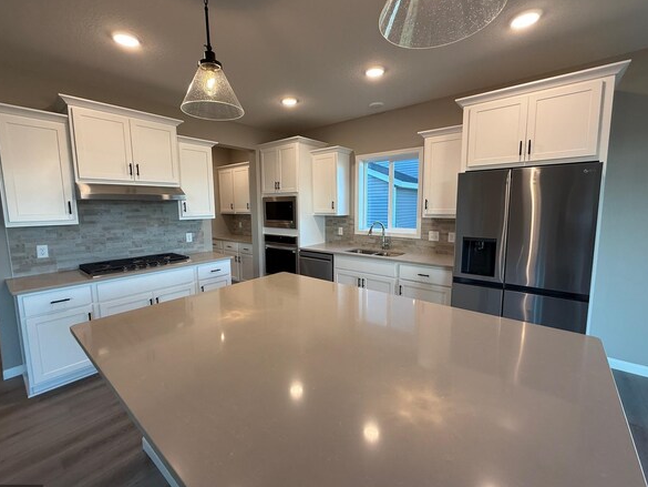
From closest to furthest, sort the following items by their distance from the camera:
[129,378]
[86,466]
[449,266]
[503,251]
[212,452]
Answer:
[212,452] → [129,378] → [86,466] → [503,251] → [449,266]

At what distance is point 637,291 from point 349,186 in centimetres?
308

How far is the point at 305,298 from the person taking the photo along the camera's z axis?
1.72 metres

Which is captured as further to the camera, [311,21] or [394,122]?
[394,122]

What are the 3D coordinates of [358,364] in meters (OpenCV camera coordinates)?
(0.12, 0.41, 1.02)

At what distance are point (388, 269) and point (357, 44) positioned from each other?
7.05 ft

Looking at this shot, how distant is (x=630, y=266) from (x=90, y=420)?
4.33m

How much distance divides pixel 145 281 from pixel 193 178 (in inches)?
49.4

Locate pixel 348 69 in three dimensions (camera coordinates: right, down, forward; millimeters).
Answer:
(212, -1520, 2538)

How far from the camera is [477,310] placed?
8.56 ft

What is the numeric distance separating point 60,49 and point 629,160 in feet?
14.8

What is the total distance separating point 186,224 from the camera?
11.7ft

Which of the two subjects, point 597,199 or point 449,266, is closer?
point 597,199

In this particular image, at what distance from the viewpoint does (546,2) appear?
171cm

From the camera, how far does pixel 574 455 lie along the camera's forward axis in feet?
2.13

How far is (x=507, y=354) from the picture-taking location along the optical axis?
1.09 m

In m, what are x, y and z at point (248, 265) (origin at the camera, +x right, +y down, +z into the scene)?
(-1.28, 0.37, 5.00)

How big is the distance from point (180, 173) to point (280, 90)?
1.38 metres

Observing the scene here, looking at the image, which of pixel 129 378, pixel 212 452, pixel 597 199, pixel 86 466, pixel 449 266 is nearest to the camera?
pixel 212 452

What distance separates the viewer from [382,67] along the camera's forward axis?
98.2 inches

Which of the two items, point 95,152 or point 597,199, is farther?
point 95,152

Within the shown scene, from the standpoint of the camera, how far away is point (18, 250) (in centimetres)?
246

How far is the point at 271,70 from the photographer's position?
2.54 m
